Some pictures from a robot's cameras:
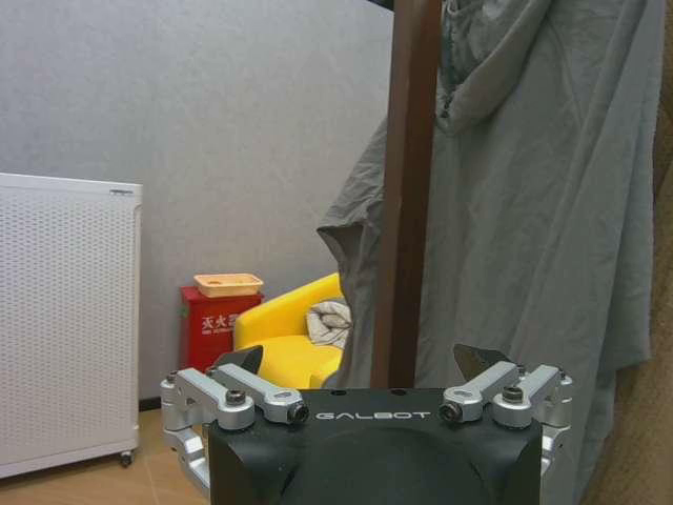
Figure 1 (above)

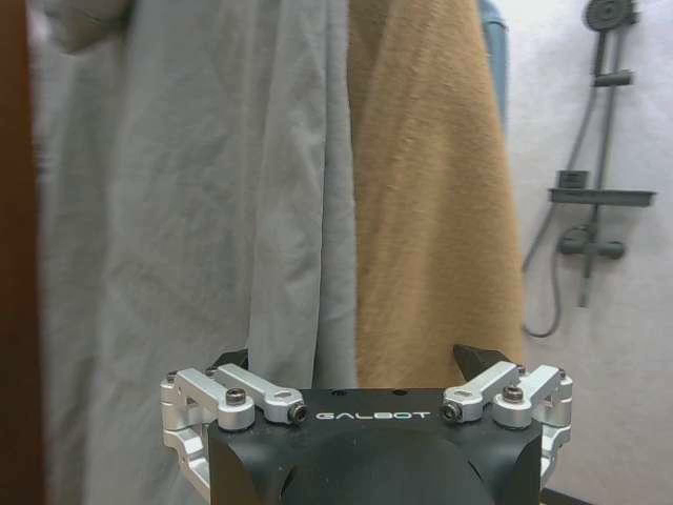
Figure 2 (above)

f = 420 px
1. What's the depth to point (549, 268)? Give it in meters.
1.45 m
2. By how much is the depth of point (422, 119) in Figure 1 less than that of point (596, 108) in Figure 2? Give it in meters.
0.95 m
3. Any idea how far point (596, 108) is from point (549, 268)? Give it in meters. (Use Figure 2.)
0.55 m
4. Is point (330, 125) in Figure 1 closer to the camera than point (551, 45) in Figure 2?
No
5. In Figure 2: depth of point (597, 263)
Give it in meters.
1.38 m
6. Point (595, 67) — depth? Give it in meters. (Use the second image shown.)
1.28 m
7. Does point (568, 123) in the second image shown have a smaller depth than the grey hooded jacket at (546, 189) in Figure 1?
No
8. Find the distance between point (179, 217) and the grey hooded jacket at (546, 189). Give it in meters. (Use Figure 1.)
1.80 m
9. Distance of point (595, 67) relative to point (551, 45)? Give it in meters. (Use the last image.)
0.20 m
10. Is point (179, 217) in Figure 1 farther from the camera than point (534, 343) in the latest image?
Yes
